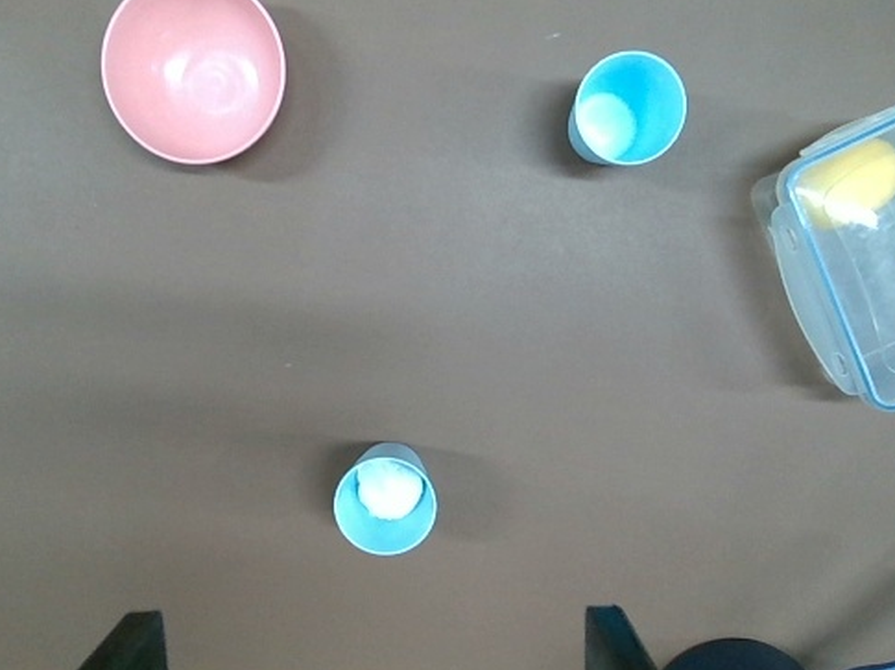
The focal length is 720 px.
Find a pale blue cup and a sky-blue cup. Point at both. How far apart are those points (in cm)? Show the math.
Pale blue cup: at (384, 497), depth ≈ 58.3 cm
Sky-blue cup: at (628, 106), depth ≈ 55.1 cm
Offset across the image ≈ 36.3 cm
Depth offset = 58.3 - 55.1 = 3.2 cm
Straight-line distance = sqrt(offset across the image^2 + depth offset^2) = sqrt(36.3^2 + 3.2^2) = 36.4 cm
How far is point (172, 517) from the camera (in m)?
0.619
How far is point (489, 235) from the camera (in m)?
0.576
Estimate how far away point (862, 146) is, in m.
0.509
